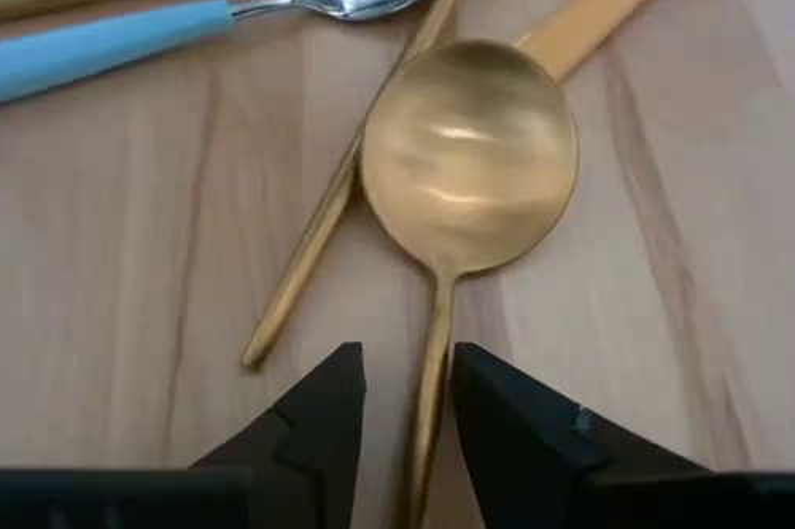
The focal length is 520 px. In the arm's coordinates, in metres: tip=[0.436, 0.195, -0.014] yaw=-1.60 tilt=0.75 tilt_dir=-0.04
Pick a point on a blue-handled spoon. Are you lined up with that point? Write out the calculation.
Blue-handled spoon: at (53, 53)
Spot straight below the gripper: (405, 361)
Gap right in the image: about -0.090 m
Gap up in the image: about 0.079 m
Image right, in the arm's axes = (cos(yaw), sin(yaw)) = (cos(-1.60), sin(-1.60)) = (-0.029, -1.000)
Image up, in the arm's axes = (-sin(yaw), cos(yaw)) = (1.000, -0.029)
Move = gap right * image right + gap up * image up = -0.090 * (-0.029, -1.000) + 0.079 * (1.000, -0.029) = (0.082, 0.088) m
Target = tip + move = (0.436, 0.195) + (0.082, 0.088) = (0.518, 0.283) m
Distance to move = sqrt(0.082^2 + 0.088^2) = 0.120 m
Lined up (within 0.02 m)? 0.120 >= 0.02, so no
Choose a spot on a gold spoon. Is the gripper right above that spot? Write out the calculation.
Gold spoon: at (469, 153)
Spot straight below the gripper: (405, 361)
Gap right in the image: about 0.016 m
Gap up in the image: about 0.045 m
Image right, in the arm's axes = (cos(yaw), sin(yaw)) = (cos(-1.60), sin(-1.60)) = (-0.029, -1.000)
Image up, in the arm's axes = (-sin(yaw), cos(yaw)) = (1.000, -0.029)
Move = gap right * image right + gap up * image up = 0.016 * (-0.029, -1.000) + 0.045 * (1.000, -0.029) = (0.045, -0.017) m
Target = tip + move = (0.436, 0.195) + (0.045, -0.017) = (0.481, 0.178) m
Distance to move = sqrt(0.045^2 + (-0.017)^2) = 0.048 m
Lined up (within 0.02 m)? 0.048 >= 0.02, so no
